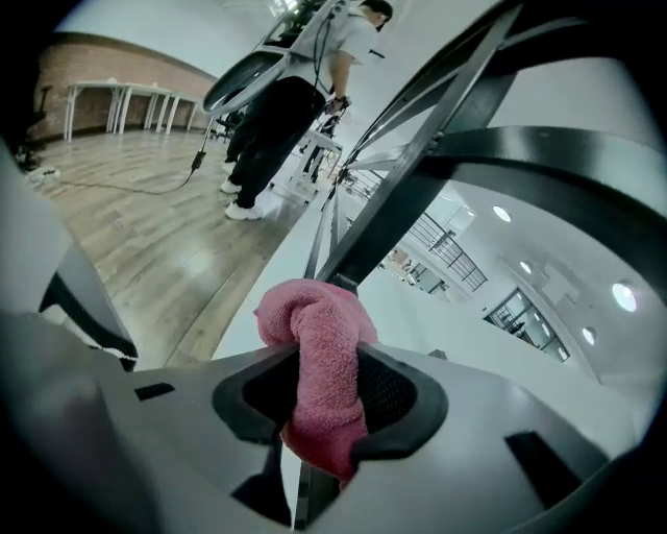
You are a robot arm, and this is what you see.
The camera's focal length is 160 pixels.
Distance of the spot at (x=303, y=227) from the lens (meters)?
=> 1.030 m
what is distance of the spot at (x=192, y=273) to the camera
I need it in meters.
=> 0.500 m
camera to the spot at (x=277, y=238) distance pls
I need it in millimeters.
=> 969 mm
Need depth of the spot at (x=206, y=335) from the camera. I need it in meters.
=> 0.379 m
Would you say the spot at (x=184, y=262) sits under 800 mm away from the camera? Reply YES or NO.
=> YES
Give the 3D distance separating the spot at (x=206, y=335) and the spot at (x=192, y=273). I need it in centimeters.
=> 27.0 cm
